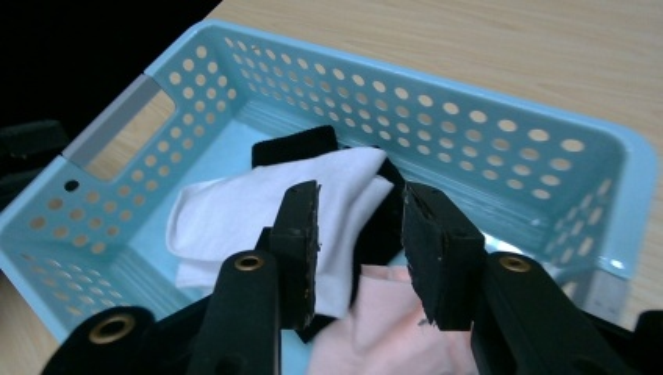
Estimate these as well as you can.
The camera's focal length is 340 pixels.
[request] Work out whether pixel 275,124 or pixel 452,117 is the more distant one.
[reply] Pixel 275,124 is more distant.
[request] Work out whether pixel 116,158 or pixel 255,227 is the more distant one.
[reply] Pixel 116,158 is more distant.
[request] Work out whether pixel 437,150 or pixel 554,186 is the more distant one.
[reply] Pixel 437,150 is more distant.
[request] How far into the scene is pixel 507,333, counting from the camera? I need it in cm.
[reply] Looks like 5.6 cm.
